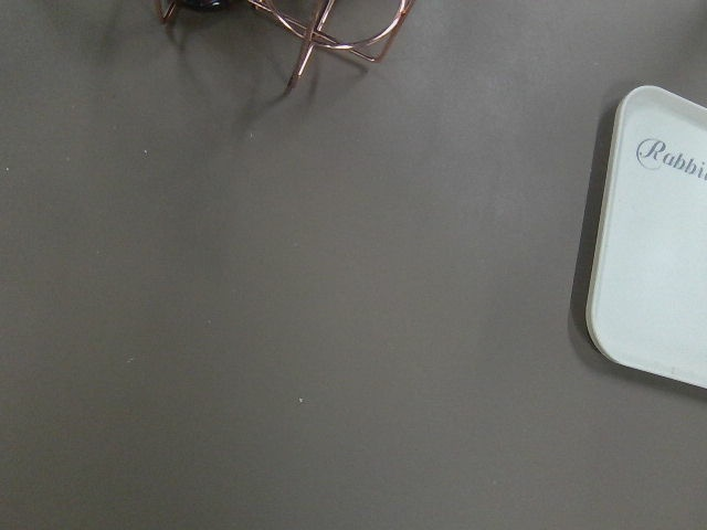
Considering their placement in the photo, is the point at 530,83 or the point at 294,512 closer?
the point at 294,512

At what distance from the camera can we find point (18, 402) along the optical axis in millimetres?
274

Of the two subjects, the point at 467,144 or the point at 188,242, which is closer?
the point at 188,242

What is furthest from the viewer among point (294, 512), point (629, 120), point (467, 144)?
point (629, 120)

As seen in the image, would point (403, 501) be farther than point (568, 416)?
No

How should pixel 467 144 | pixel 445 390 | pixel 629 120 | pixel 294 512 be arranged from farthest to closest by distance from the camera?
pixel 629 120
pixel 467 144
pixel 445 390
pixel 294 512

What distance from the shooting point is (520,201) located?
1.218 feet

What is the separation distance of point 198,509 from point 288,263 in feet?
0.493

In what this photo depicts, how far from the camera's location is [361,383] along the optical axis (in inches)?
12.73

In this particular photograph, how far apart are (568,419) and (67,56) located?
39.8 centimetres

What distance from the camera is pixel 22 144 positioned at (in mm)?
292

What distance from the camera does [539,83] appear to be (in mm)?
390

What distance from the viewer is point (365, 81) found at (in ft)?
1.157

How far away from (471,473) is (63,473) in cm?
24.0

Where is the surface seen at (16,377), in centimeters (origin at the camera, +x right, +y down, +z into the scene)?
(-18.2, 5.9, 27.6)

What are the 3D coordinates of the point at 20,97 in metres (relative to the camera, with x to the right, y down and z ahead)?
(-0.192, -0.098, 0.295)

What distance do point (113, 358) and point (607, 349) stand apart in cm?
31.9

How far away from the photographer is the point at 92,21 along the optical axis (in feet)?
1.021

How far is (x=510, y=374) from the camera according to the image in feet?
1.150

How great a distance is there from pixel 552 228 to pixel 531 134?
2.83 inches

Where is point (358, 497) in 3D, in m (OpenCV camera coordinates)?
(0.003, 0.140, 0.313)

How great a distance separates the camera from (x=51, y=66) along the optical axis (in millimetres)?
302
